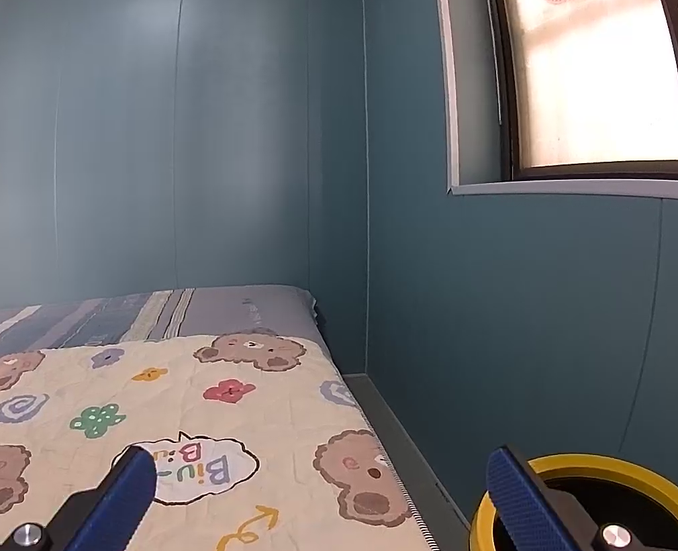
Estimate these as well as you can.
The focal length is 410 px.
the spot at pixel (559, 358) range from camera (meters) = 0.665
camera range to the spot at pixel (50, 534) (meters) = 0.058
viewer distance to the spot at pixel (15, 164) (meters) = 1.523
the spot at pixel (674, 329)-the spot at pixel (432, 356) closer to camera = spot at pixel (674, 329)
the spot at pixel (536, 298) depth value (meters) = 0.744
